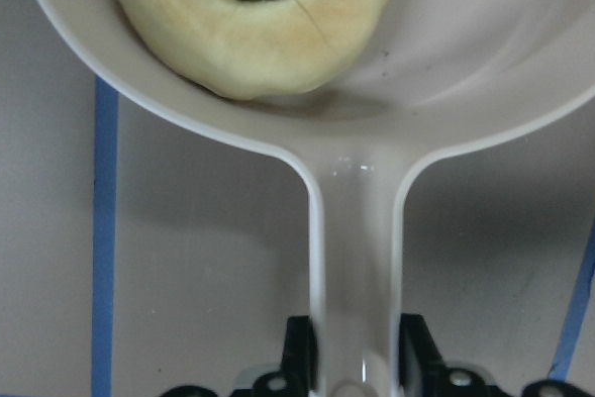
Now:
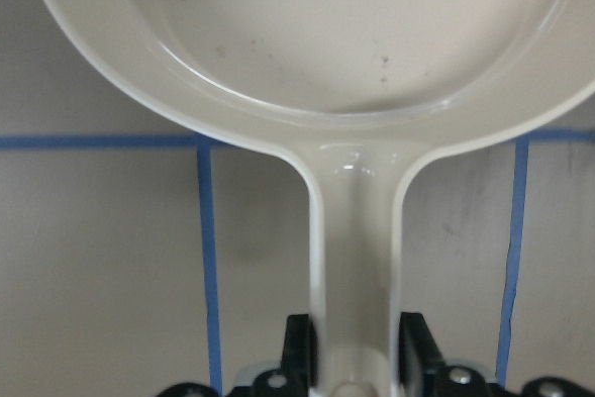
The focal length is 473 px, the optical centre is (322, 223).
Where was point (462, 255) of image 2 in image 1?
out of view
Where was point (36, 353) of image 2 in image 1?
out of view
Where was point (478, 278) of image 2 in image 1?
out of view
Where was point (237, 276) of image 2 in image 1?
out of view
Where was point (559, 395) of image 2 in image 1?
on the gripper
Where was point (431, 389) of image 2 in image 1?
on the gripper
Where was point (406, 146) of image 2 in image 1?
moved
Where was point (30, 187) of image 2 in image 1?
out of view
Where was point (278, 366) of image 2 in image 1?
on the gripper
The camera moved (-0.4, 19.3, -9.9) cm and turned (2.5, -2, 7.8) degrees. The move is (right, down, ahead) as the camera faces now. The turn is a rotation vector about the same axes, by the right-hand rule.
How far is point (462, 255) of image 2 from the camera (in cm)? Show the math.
Same point in image 1: out of view, so can't triangulate
Estimated depth ~ 37.8 cm
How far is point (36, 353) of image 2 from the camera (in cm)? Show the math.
Same point in image 1: out of view, so can't triangulate
Estimated depth ~ 37.3 cm
